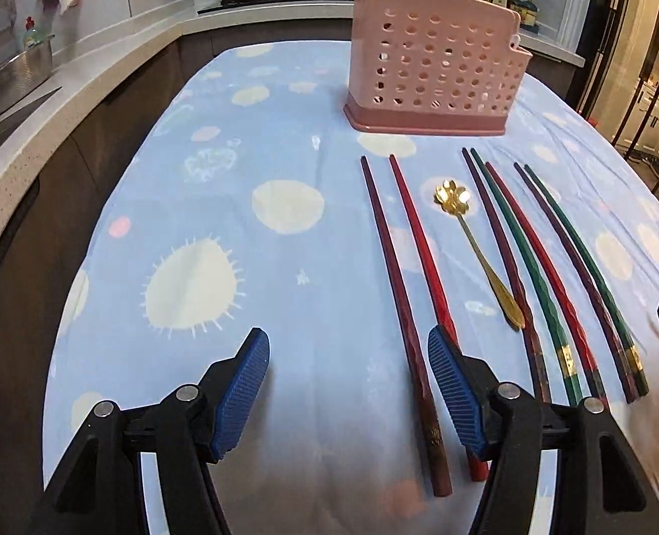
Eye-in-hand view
Depth to the point at [598, 281], please.
0.173 metres
Is the camera closer to the point at [222, 225] than to the point at [276, 95]? Answer yes or no.
yes
How far do you reckon the point at [276, 95] is from the point at [371, 215]?
0.215 metres
What's the z-distance of the point at [319, 320] from the camera?
0.161 metres
Judging from the image, how far is the point at [222, 225] from the point at [374, 35]?
0.191 metres
What's the distance from my viewpoint to the point at [374, 35]?
0.197 metres
